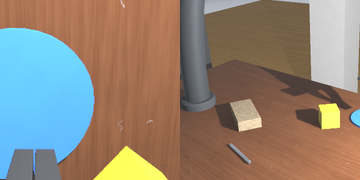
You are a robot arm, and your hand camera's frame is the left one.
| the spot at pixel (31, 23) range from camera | 0.160 m. |
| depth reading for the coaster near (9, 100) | 0.171 m. |
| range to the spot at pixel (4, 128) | 0.177 m. |
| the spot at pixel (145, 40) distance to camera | 0.187 m. |
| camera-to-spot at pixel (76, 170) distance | 0.212 m. |
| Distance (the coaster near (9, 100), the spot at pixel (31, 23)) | 0.046 m. |
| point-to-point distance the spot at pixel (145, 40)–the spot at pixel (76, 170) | 0.095 m. |
